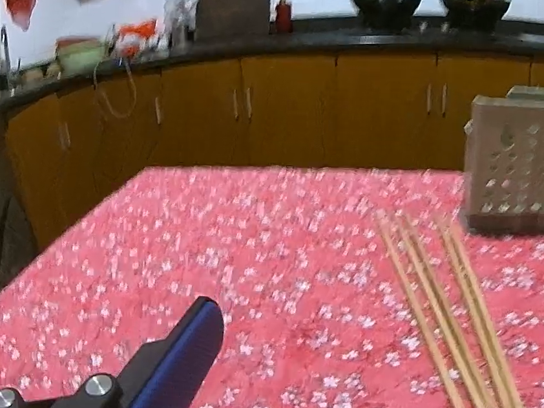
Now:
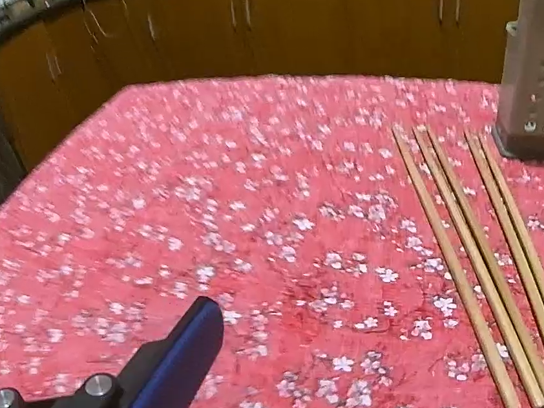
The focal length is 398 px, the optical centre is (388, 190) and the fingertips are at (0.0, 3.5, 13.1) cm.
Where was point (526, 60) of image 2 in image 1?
[479, 153]
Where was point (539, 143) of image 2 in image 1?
[495, 221]
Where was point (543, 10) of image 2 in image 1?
[489, 112]
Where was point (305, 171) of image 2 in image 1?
[303, 247]
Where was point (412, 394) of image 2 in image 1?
[383, 402]
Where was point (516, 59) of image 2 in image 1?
[472, 152]
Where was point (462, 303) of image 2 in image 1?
[424, 341]
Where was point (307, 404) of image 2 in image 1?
out of view
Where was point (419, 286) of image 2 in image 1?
[391, 329]
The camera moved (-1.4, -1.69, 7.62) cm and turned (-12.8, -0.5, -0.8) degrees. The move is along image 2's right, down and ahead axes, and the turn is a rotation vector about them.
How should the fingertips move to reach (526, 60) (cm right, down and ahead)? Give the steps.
Same point in image 1: (479, 153)
Lens distortion: too large to triangulate
Depth: about 27.9 cm
Right of the camera: about 10.5 cm
Down from the camera: about -9.9 cm
Offset = (right, down, depth) - fingertips = (10.5, -9.9, 27.9) - (0.0, 3.5, 13.1) = (10.5, -13.4, 14.8) cm
Between the fingers? no
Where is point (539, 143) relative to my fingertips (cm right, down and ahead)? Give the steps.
Same point in image 1: (495, 221)
Lens distortion: too large to triangulate
Depth: about 32.5 cm
Right of the camera: about 13.0 cm
Down from the camera: about -4.0 cm
Offset = (right, down, depth) - fingertips = (13.0, -4.0, 32.5) - (0.0, 3.5, 13.1) = (13.0, -7.5, 19.4) cm
Between the fingers? no
